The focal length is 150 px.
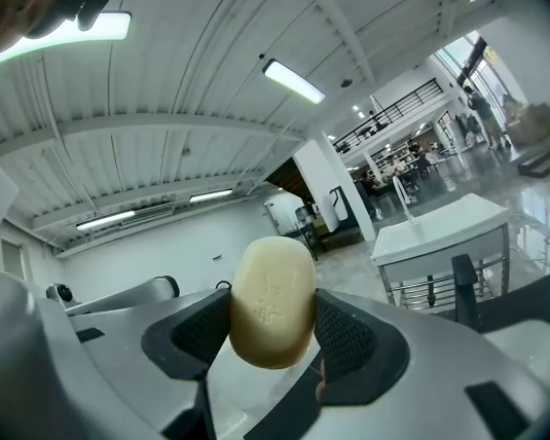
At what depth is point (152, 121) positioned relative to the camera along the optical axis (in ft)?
4.057

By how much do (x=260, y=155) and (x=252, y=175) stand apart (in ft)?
3.393

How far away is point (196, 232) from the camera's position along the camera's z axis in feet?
14.139

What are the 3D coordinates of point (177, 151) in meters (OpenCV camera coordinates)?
(-1.551, -1.084, 2.096)

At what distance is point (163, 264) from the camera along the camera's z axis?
3.464 m

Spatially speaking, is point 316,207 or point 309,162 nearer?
point 309,162

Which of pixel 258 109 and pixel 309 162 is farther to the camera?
pixel 309 162

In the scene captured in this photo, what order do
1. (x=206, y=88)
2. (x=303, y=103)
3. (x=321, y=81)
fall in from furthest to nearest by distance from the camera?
(x=303, y=103) → (x=321, y=81) → (x=206, y=88)

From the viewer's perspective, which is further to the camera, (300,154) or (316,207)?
(316,207)

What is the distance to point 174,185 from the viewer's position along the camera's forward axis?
2.802 metres

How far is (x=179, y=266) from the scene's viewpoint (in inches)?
145.88

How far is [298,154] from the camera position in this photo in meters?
3.985

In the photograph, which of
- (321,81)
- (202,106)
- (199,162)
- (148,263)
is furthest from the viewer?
(148,263)

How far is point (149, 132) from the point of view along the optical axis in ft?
4.795

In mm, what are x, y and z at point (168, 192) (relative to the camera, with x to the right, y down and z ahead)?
(-2156, -541, 2733)

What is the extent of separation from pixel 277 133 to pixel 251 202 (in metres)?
3.524

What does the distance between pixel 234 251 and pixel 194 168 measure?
117.56 inches

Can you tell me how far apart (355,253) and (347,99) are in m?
3.069

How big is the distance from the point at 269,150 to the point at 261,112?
1432 mm

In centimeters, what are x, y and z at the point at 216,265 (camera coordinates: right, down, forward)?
(-174.4, 137.8, 439.0)

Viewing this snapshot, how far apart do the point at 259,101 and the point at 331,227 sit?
10.398 ft

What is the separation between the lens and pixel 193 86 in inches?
48.71

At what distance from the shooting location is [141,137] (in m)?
1.446
